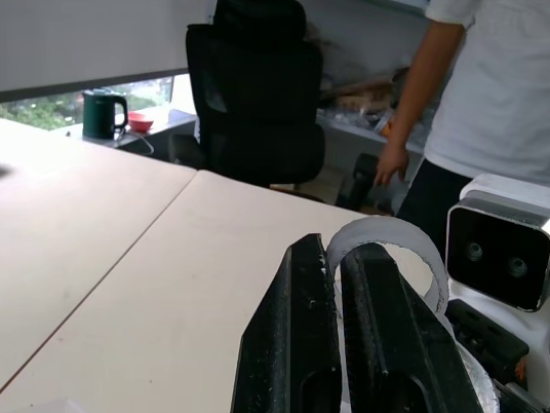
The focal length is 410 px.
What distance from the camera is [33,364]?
0.989ft

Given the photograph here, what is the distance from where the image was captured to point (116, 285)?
0.395 metres

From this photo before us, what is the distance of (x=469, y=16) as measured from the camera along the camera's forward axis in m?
0.827

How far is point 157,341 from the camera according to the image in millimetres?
345

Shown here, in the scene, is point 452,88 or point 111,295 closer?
point 111,295

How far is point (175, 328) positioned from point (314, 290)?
1.053 feet

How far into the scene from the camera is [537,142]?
815mm

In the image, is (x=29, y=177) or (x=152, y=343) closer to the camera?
(x=152, y=343)

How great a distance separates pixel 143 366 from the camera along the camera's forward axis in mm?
320

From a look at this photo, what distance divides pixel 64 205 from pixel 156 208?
4.20 inches

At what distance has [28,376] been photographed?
291 mm

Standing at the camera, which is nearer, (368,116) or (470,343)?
(470,343)

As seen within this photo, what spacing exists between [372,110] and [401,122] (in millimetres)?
616

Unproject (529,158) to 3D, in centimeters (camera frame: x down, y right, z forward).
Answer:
(-10.1, 53.9, 82.9)

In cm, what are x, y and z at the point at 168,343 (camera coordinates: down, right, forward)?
(11.8, -9.1, 34.6)

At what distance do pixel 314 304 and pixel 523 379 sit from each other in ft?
0.434

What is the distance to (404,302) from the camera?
69 millimetres
